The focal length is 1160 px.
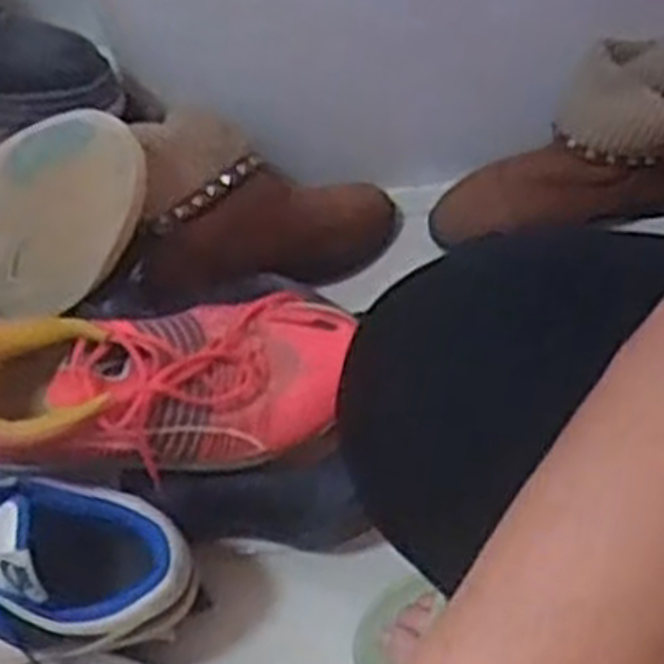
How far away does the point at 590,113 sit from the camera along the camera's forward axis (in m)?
0.869

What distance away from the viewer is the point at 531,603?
0.260 m

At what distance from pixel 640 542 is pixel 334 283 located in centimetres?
70.3

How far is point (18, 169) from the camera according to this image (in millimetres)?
795

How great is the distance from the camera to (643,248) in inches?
15.83

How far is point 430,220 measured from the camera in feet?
3.238

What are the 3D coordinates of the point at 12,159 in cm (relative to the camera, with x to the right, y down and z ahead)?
(-20.7, -11.2, 79.1)

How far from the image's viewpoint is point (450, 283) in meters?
0.418

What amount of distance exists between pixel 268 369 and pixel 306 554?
153 mm

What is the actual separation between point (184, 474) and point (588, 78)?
41.4cm

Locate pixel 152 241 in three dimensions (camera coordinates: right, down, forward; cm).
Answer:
(-12.5, -6.3, 84.3)

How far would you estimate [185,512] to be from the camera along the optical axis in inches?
33.99

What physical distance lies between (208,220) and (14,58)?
0.171 metres

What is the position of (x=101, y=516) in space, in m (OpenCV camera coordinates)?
(-0.140, 0.114, 0.727)

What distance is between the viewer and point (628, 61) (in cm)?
86.9

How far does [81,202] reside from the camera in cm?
80.6
